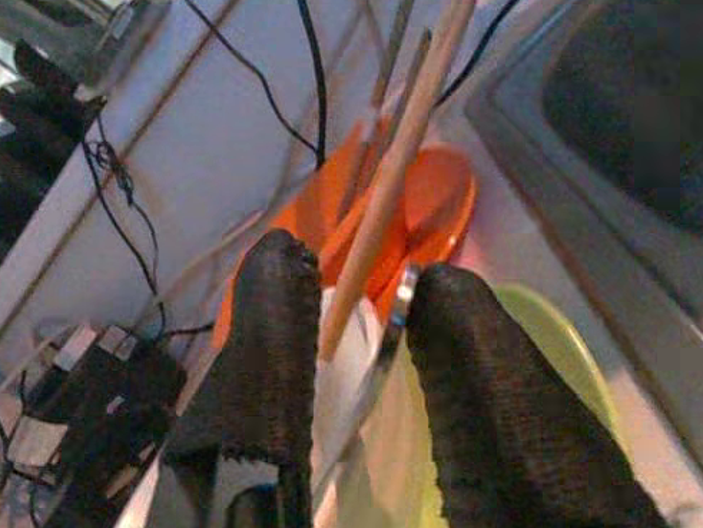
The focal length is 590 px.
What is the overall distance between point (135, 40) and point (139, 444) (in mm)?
347

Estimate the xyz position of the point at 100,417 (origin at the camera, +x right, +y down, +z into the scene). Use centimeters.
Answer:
(-24.1, 14.8, 53.8)

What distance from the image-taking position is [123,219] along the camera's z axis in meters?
0.556

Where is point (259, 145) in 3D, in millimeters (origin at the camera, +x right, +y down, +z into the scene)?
(-82, -106, 508)

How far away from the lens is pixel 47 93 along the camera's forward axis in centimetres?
54.8

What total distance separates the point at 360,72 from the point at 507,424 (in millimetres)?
445

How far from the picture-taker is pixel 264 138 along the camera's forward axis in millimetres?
504

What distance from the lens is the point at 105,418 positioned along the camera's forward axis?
53.5 cm

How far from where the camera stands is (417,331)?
95 millimetres

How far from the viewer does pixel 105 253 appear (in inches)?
22.85

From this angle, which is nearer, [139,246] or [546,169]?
[546,169]

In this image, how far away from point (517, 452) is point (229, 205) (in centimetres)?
50.3

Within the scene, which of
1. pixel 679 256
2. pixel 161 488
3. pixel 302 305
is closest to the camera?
pixel 161 488

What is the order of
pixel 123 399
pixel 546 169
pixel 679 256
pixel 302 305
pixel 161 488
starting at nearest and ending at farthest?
pixel 161 488
pixel 302 305
pixel 679 256
pixel 546 169
pixel 123 399

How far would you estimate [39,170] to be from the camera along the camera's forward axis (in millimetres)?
597

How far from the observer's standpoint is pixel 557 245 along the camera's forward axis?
0.783 feet

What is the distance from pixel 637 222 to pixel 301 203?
10.30 inches

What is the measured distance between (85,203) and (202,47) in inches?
7.76

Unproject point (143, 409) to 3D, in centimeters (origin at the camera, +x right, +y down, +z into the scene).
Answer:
(-17.5, 12.3, 47.5)

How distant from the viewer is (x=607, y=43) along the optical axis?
380 millimetres

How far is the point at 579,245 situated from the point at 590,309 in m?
0.039

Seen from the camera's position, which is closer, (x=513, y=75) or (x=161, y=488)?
(x=161, y=488)

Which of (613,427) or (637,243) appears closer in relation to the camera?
(613,427)
